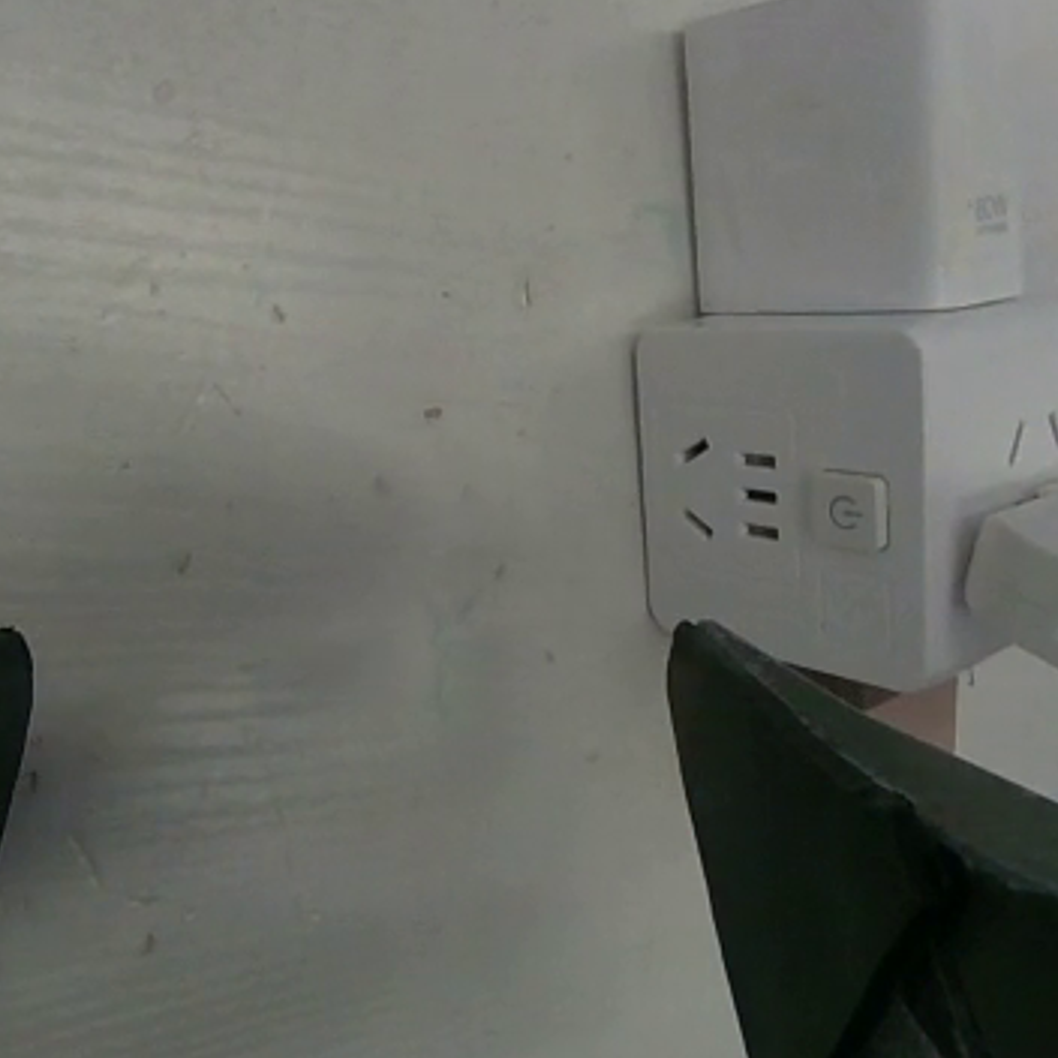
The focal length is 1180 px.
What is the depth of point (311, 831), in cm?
18.6
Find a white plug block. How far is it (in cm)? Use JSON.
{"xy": [828, 452], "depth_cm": 18.9}
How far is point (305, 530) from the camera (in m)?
0.182
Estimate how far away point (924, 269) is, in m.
0.190
